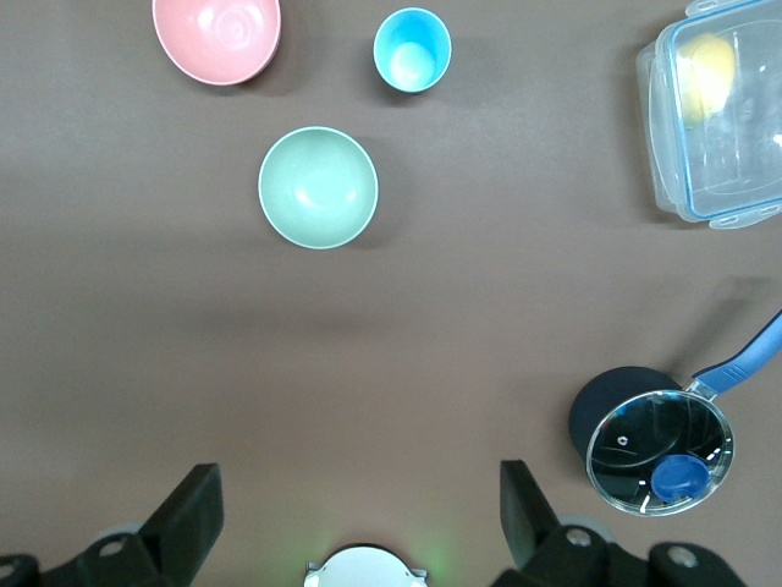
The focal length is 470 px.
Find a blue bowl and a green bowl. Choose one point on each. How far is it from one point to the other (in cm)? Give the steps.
Blue bowl: pixel (411, 39), depth ≈ 53.0 cm
Green bowl: pixel (315, 177), depth ≈ 56.7 cm
Gap across the image ≈ 18.6 cm
Depth gap = 56.7 - 53.0 = 3.7 cm
Straight-line distance = √(gap across the image² + depth gap²) = √(18.6² + 3.7²) = 19.0 cm
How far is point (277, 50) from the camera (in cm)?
54.9
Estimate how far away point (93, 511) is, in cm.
72.5
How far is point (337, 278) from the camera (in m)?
0.614
